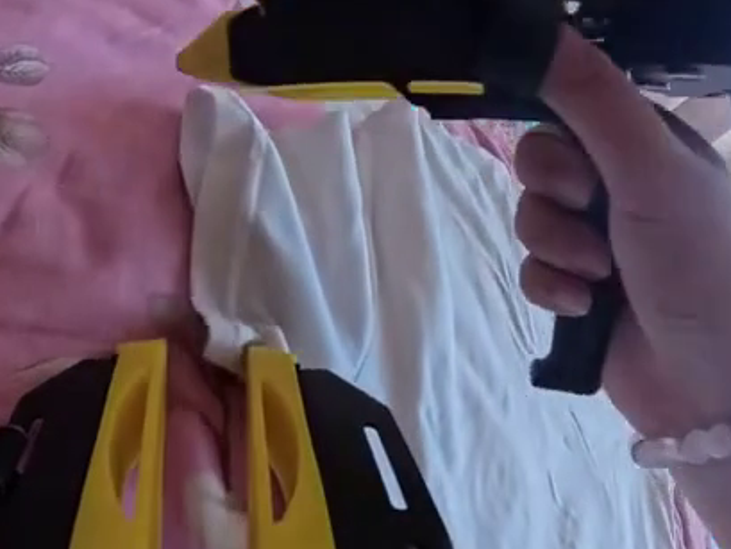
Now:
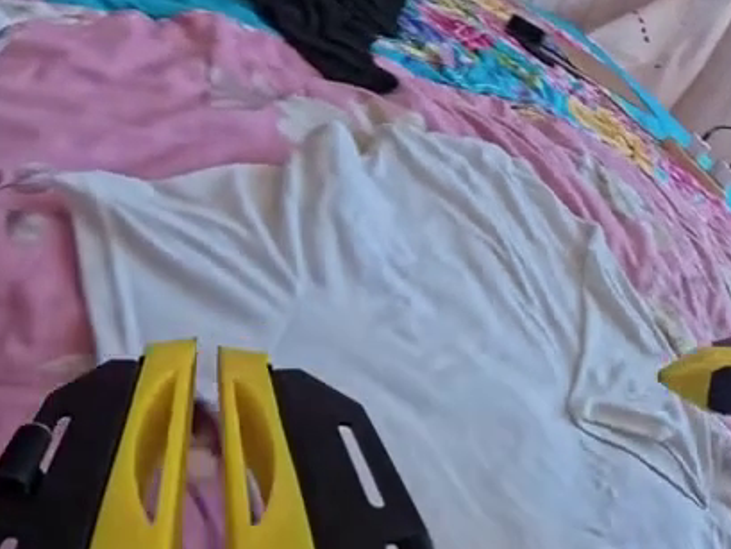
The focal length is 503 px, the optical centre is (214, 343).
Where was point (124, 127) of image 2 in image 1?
[143, 33]
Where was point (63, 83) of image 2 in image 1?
out of view
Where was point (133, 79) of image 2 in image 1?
out of view
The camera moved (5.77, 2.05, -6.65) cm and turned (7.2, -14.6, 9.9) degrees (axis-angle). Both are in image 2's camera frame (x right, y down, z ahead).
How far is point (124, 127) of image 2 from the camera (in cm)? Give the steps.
Match in image 1: (143, 33)
Lens distortion: too large to triangulate
Estimated depth ≈ 29.9 cm
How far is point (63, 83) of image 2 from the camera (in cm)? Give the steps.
Match in image 1: out of view, so can't triangulate
Estimated depth ≈ 31.5 cm
